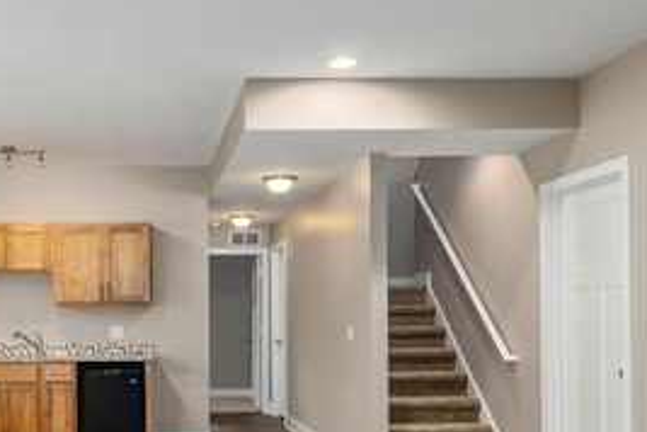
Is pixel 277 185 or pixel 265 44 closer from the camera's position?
pixel 265 44

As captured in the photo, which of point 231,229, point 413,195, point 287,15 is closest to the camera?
point 287,15

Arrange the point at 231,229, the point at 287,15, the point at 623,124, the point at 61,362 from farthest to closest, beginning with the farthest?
the point at 231,229 → the point at 61,362 → the point at 623,124 → the point at 287,15

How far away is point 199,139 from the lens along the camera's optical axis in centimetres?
611

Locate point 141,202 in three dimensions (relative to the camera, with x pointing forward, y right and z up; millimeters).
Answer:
(7078, -1755, 133)

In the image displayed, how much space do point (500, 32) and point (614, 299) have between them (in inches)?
68.7

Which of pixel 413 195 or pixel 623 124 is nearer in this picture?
pixel 623 124

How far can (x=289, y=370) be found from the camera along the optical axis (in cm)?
843

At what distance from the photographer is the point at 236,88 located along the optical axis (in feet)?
15.7

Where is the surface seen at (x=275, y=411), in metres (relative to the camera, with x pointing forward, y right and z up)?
(9.21, -0.61, -2.44)

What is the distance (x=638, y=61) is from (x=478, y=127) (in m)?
0.86

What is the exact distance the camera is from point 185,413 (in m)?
6.96

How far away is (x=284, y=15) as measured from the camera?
3704mm

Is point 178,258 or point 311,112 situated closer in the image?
point 311,112

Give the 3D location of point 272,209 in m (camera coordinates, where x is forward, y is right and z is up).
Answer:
(8.41, -0.60, 0.05)

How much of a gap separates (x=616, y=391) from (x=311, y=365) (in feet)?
10.5

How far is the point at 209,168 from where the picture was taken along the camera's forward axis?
7.21m

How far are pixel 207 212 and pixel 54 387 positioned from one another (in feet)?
7.39

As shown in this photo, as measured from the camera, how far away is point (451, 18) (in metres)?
3.95

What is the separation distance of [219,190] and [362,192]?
1.65m

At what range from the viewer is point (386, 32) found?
406cm

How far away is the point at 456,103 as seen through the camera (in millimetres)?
4951

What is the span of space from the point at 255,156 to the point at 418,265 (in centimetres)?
334
